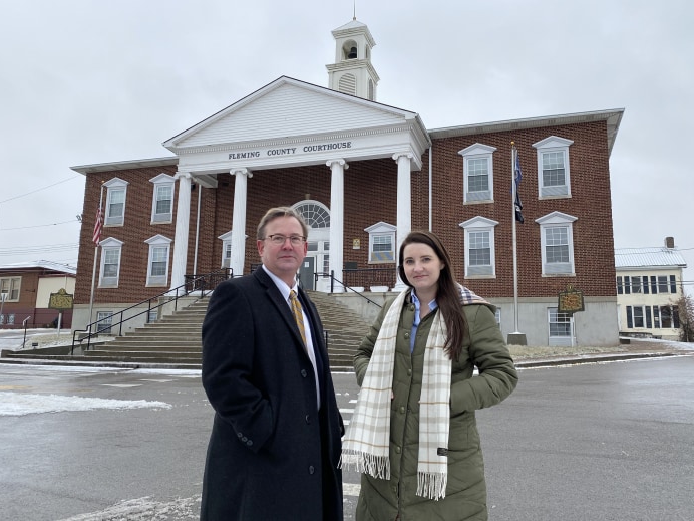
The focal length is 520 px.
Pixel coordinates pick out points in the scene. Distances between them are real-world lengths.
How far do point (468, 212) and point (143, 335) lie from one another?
46.9 ft

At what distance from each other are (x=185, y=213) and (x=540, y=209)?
51.9 ft

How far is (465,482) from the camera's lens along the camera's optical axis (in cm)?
236

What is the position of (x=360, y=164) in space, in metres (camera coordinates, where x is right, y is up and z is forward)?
(0.63, 4.52, 24.60)

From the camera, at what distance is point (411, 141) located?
21.7 meters

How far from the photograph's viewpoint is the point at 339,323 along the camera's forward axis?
18.4 metres

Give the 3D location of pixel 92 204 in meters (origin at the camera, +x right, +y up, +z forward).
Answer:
(-14.39, 3.18, 29.63)

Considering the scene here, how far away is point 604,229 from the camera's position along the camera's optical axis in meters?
21.6

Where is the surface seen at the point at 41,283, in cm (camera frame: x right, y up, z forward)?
(-2721, -206, 4661)

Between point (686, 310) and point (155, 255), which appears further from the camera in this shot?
point (686, 310)

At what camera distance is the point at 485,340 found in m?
2.47

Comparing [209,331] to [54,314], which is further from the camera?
[54,314]

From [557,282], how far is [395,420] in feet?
68.7

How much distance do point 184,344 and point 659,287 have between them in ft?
190

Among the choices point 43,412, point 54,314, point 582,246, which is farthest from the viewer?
point 54,314

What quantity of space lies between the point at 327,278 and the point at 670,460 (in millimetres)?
18925

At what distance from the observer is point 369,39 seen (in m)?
28.8

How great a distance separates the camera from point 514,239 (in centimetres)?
2040

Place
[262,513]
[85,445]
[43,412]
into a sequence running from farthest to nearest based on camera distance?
[43,412] → [85,445] → [262,513]

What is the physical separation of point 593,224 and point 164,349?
17358 mm

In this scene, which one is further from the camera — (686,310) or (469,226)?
(686,310)

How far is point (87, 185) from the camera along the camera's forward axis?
29834 mm

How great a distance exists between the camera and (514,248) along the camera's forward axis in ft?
66.3
